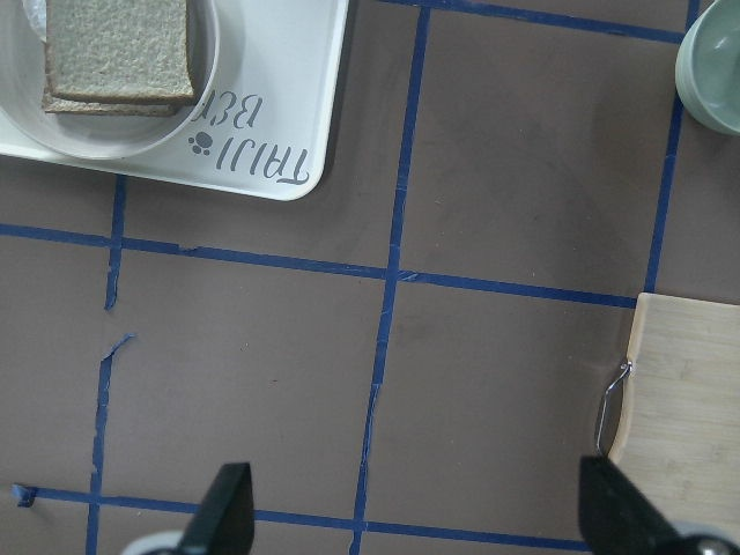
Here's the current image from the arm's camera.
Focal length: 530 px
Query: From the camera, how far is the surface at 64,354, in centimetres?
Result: ~47.3 cm
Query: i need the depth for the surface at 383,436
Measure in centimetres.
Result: ~49.5 cm
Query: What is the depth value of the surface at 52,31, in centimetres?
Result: ~40.3 cm
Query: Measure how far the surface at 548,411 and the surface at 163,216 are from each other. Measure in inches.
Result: ~15.4 in
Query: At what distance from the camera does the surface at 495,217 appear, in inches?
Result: ~18.9 in
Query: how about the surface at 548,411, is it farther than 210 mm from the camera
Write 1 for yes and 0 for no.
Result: 1
